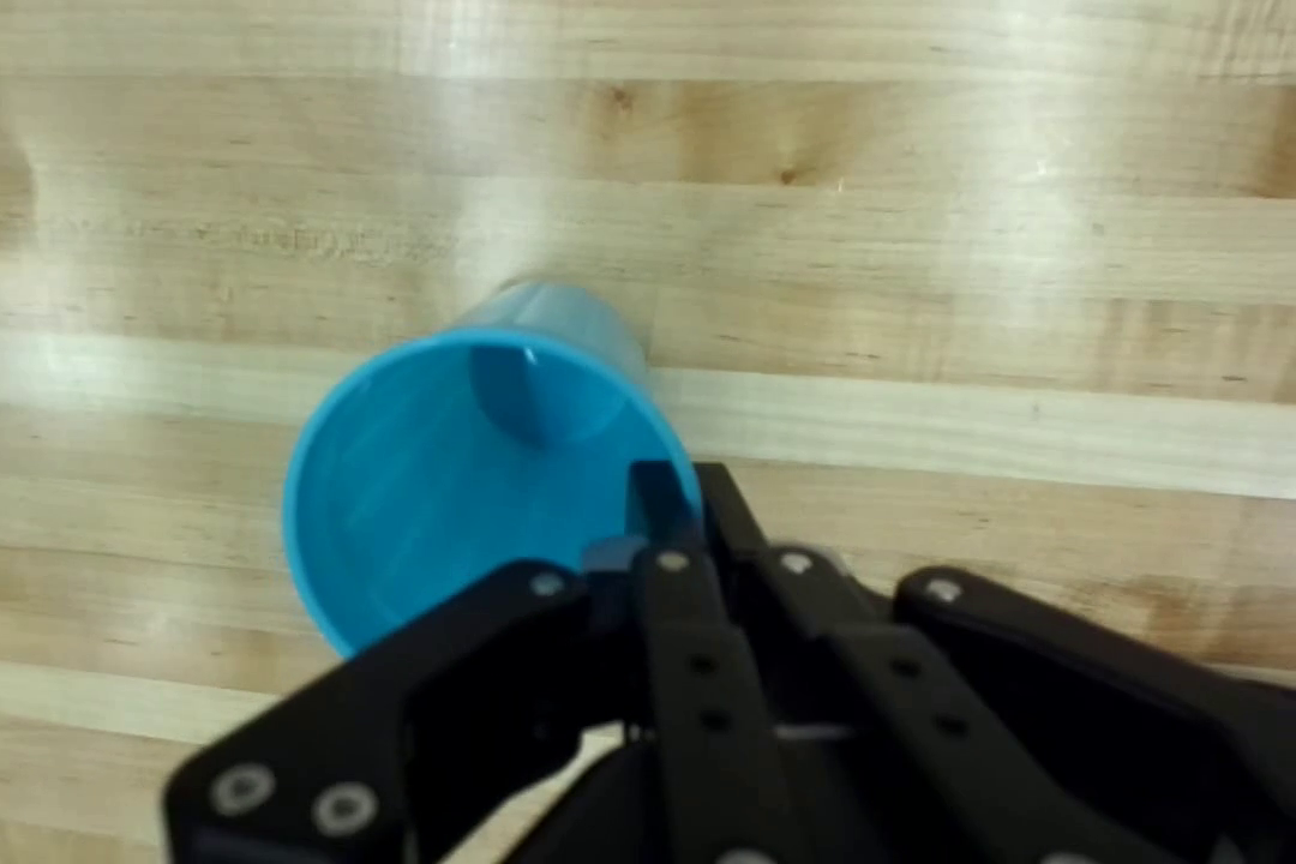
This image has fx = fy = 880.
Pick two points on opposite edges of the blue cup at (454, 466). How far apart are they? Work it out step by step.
True size ~ 7.3 cm
Endpoints: (284, 541), (647, 383)
Apparent size = sqrt((647 - 284)**2 + (541 - 383)**2) = 396 px
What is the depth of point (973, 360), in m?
0.24
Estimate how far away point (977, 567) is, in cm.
26.4
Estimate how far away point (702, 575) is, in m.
0.12
